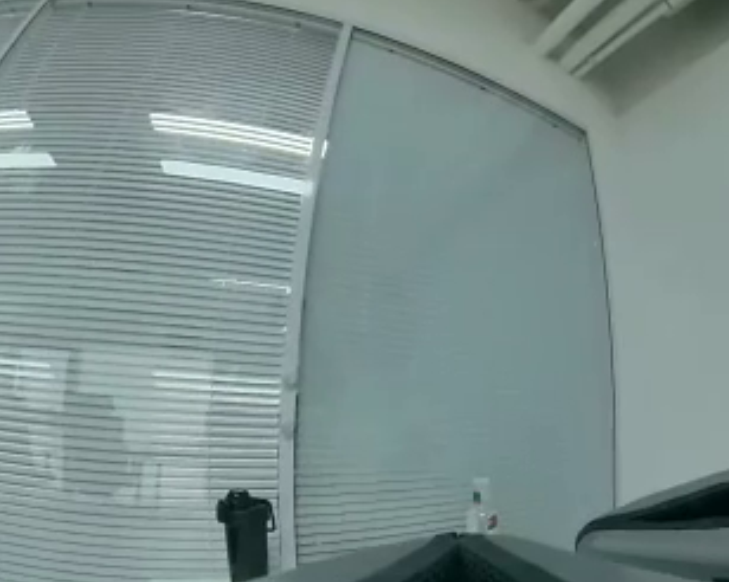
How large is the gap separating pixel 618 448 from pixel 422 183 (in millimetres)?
1209

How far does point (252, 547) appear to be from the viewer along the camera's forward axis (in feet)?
1.837

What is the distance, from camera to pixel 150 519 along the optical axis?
2.182ft

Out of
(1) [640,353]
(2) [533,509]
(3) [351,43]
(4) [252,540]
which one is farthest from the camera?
(3) [351,43]

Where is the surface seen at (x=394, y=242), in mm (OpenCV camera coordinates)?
(82, -140, 1044)

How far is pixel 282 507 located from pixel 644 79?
98.25 inches

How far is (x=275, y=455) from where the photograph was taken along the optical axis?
0.777m

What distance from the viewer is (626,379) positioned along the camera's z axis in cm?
111.2

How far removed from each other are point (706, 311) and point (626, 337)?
1.100 ft

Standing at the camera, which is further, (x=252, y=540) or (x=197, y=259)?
(x=197, y=259)

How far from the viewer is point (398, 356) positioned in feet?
3.062

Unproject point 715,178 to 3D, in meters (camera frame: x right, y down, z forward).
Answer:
(1.343, -0.542, 1.011)

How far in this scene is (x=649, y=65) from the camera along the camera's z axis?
1487 mm

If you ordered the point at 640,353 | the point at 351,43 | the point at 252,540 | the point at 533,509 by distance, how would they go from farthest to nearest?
the point at 351,43 → the point at 640,353 → the point at 533,509 → the point at 252,540

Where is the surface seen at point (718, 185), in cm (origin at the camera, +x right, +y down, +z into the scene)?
(133.7, -50.7, 99.5)

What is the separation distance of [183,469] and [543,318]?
1.131 m

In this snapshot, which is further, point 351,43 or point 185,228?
point 351,43

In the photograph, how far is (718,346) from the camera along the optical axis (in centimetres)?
84.3

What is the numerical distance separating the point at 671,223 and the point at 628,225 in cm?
20.6

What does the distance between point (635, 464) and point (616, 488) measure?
0.407ft

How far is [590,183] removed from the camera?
1.466m

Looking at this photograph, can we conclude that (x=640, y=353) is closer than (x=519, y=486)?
No

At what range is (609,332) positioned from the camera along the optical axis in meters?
1.207
